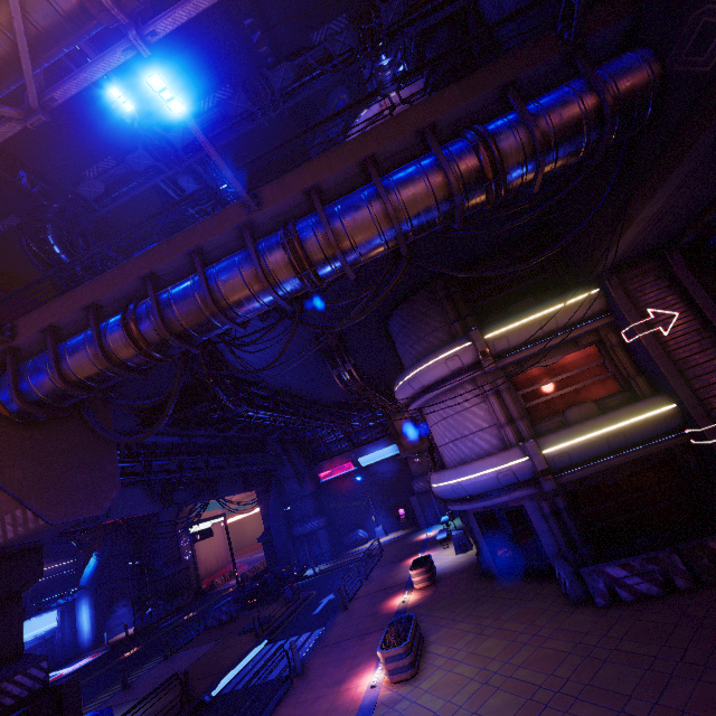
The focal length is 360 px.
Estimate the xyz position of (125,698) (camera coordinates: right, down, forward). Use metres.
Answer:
(-11.09, 16.28, 17.11)

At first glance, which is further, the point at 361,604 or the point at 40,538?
the point at 361,604

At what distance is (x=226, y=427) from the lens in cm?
2414

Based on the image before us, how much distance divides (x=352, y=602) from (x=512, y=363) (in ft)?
48.6

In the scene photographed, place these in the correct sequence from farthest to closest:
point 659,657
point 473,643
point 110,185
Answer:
1. point 110,185
2. point 473,643
3. point 659,657

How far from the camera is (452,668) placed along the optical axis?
9906 mm

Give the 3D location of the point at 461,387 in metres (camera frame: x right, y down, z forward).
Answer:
(4.37, 1.25, 15.12)

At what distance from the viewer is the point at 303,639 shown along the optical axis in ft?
55.0

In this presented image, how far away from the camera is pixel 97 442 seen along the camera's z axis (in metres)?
12.9

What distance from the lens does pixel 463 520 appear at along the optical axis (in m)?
16.1

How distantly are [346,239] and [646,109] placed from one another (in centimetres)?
714

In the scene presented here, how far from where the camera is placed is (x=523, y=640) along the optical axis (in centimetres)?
998

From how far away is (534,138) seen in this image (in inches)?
308

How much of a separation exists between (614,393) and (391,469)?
86.9 ft

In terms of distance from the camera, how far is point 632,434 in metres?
12.2

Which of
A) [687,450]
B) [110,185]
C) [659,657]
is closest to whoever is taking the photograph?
[659,657]

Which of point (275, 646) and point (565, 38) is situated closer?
point (565, 38)

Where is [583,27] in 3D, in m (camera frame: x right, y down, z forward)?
(4.90, -7.19, 7.79)

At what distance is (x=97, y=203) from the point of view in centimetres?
1739

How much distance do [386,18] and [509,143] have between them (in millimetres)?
10775

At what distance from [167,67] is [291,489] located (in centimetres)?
3307

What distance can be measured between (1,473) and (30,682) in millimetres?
8180
